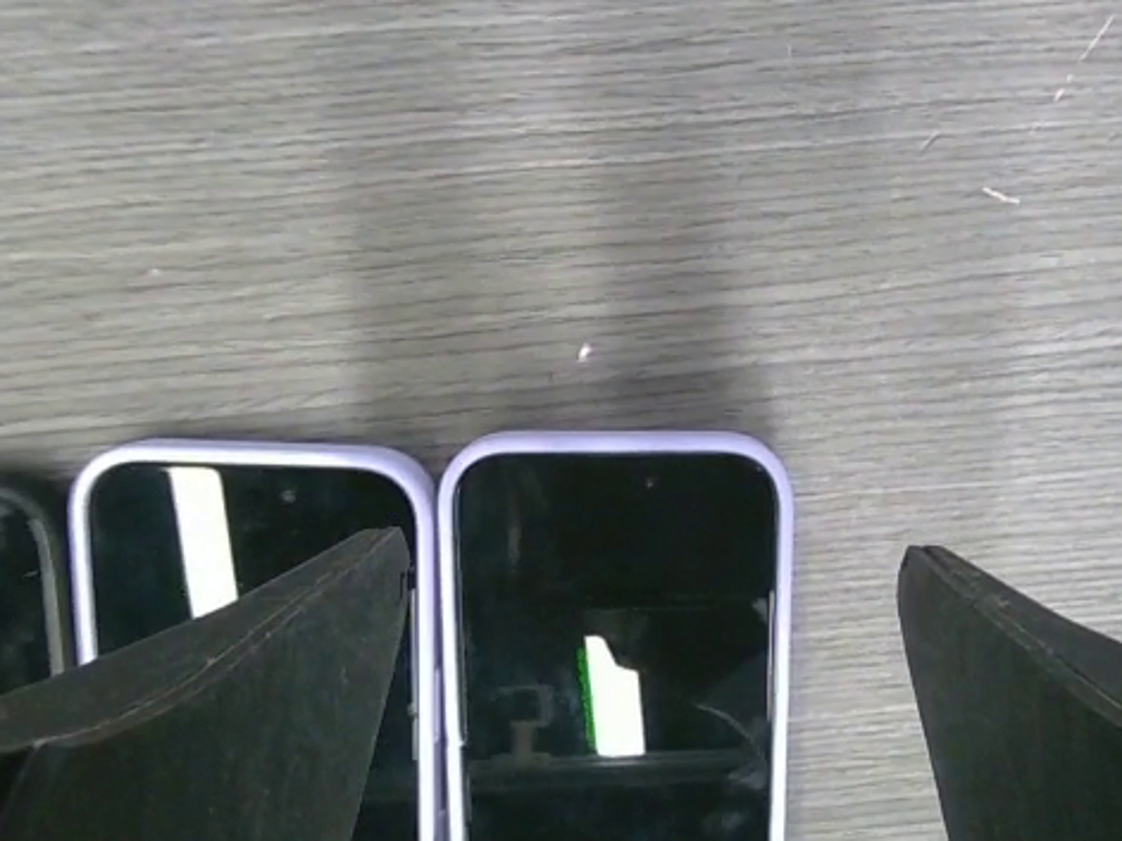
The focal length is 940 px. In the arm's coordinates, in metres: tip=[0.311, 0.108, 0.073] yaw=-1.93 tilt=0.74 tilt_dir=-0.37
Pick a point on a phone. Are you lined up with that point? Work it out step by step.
Phone: at (611, 563)
Where the gripper would land if lowered straight down: (649, 508)
Gap right in the image ≈ -0.007 m
Gap up in the image ≈ -0.011 m
Image right, in the arm's axes = (cos(yaw), sin(yaw)) = (cos(-1.93), sin(-1.93)) = (-0.352, -0.936)
Image up, in the arm's axes = (-sin(yaw), cos(yaw)) = (0.936, -0.352)
Move = gap right * image right + gap up * image up = -0.007 * (-0.352, -0.936) + (-0.011) * (0.936, -0.352) = (-0.008, 0.010) m
Target = tip + move = (0.311, 0.108) + (-0.008, 0.010) = (0.303, 0.118) m
Length of the move = sqrt((-0.008)^2 + 0.010^2) = 0.013 m
Lined up (within 0.02 m)? 0.013 < 0.02, so yes
